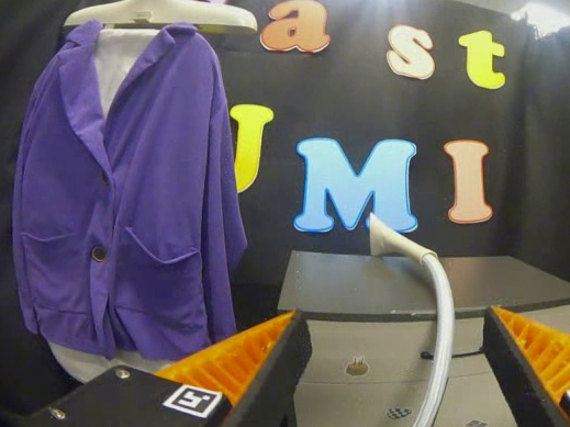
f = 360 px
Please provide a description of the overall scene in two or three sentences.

A purple garment with a collar and pockets hangs on a light-coloured hanger at the left, in front of a dark backdrop decorated with colourful letters. To the right, a flexible hose with a pale nozzle rises in front of a grey-topped piece of furniture with a lighter front. Parts of a gripper with orange, ribbed fingers are visible along the lower edge.

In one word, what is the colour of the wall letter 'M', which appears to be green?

Blue

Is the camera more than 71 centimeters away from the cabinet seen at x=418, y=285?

No.

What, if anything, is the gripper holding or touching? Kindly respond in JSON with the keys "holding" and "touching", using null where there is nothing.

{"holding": null, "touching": null}

